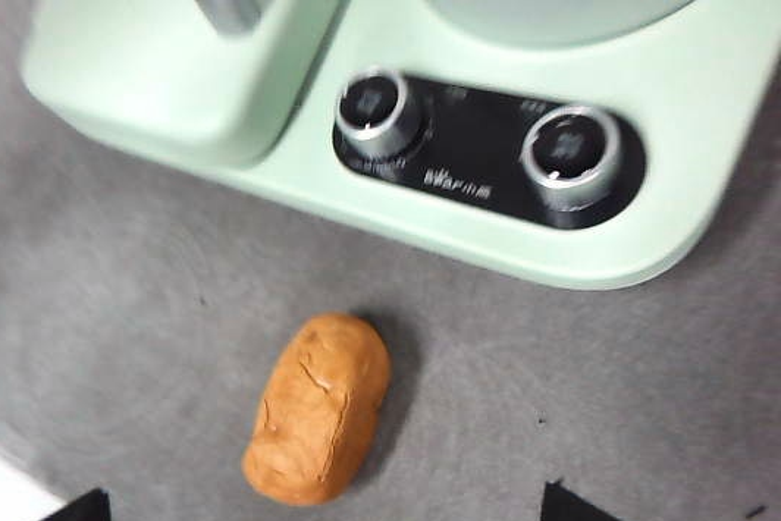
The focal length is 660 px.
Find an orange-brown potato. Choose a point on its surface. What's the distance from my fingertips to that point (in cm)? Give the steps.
Where the fingertips would meet: at (328, 509), depth ≈ 12.3 cm
Orange-brown potato: at (326, 389), depth ≈ 29.1 cm
Forward = object depth - fingertip depth = 29.1 - 12.3 = 16.8 cm
Right of the fingertips ≈ 0.1 cm
Down from the fingertips ≈ -1.2 cm
Straight-line distance = √(forward² + right² + down²) = √(16.8² + 0.1² + (-1.2)²) = 16.8 cm
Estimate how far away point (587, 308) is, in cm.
29.7
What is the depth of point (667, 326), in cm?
28.2
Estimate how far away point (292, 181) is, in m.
0.312
